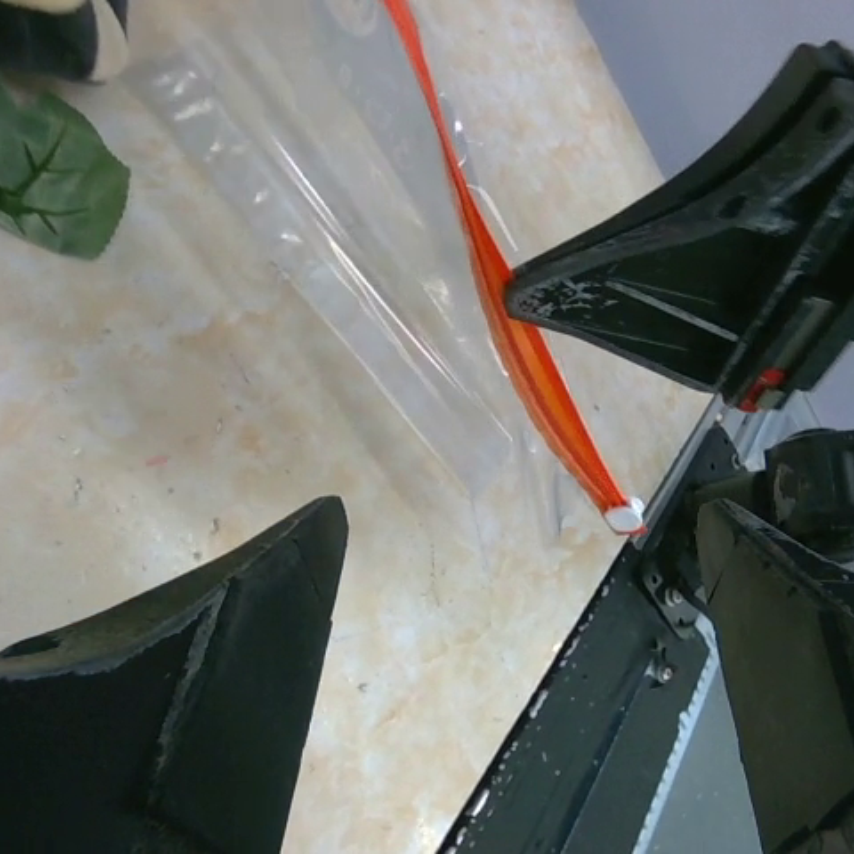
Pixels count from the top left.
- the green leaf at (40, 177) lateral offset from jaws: Left 19 cm
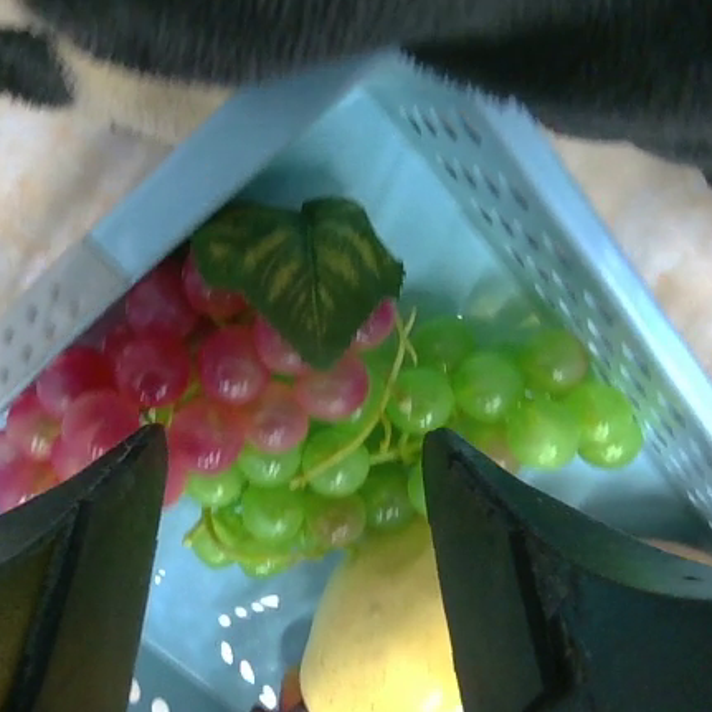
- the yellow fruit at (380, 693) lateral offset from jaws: Right 2 cm
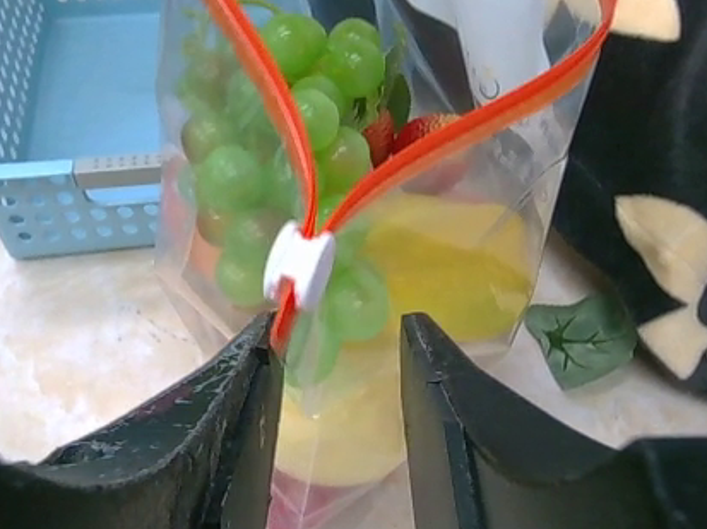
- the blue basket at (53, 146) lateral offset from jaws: Left 21 cm
